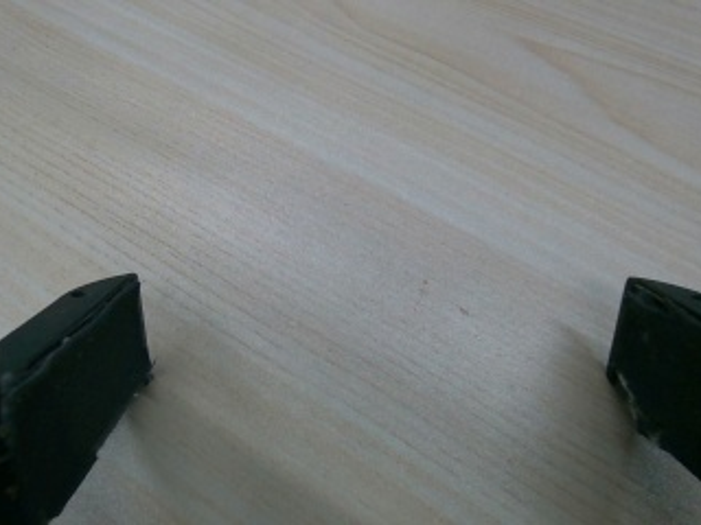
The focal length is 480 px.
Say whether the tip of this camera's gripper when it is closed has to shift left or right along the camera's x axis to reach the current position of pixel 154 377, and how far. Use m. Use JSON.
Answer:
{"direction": "left", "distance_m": 0.049}

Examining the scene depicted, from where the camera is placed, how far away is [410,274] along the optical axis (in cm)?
11.5

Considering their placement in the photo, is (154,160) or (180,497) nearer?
(180,497)

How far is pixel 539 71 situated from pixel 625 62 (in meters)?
0.026

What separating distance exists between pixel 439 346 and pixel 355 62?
91mm

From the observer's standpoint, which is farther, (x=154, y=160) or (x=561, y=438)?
(x=154, y=160)

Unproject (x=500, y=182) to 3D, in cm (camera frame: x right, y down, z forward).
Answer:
(3.9, -2.1, 12.7)

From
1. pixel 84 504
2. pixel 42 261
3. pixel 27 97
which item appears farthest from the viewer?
pixel 27 97

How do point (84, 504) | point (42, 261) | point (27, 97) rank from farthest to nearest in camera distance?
point (27, 97), point (42, 261), point (84, 504)

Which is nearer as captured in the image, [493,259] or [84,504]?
[84,504]

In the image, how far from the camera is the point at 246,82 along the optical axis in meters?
0.142

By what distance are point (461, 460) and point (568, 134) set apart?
0.302ft

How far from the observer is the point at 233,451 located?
98mm

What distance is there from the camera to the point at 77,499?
9.4 centimetres

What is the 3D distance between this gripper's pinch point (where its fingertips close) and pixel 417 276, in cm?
1.2

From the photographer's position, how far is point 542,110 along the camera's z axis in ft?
0.451

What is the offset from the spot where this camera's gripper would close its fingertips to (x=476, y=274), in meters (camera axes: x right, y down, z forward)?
(0.025, -0.004, 0.003)

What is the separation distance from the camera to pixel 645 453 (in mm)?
99

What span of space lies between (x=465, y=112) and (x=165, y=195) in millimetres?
86

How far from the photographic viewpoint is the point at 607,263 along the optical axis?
0.117 metres

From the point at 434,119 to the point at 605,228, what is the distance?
53 millimetres

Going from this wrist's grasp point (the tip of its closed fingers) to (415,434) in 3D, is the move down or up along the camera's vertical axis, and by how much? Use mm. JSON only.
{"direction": "down", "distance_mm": 30}

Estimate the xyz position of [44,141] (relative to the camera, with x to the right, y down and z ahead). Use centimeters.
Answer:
(-8.6, -3.4, 13.1)

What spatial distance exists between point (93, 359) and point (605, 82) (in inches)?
5.94

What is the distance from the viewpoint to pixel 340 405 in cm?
10.2

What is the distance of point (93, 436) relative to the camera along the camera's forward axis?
0.229 feet

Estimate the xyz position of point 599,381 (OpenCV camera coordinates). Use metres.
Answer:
(0.054, 0.026, 0.105)
